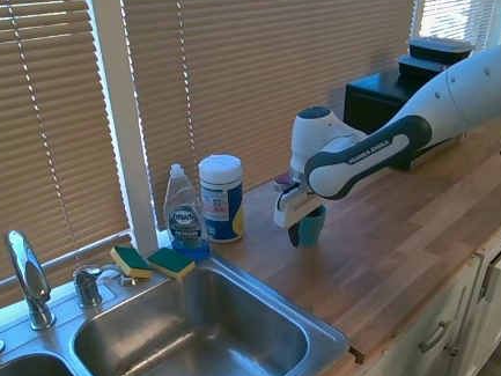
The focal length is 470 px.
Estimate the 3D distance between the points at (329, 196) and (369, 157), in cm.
11.3
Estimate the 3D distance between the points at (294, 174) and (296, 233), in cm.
15.8
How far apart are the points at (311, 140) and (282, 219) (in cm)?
18.8
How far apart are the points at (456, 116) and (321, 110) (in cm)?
28.4
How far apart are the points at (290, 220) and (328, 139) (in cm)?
20.3
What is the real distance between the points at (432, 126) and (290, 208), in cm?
36.1
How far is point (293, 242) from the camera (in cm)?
113.6
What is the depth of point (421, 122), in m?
0.765
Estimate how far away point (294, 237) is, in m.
1.118
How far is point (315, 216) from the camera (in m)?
1.157
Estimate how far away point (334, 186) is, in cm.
87.3
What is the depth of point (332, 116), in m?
0.946
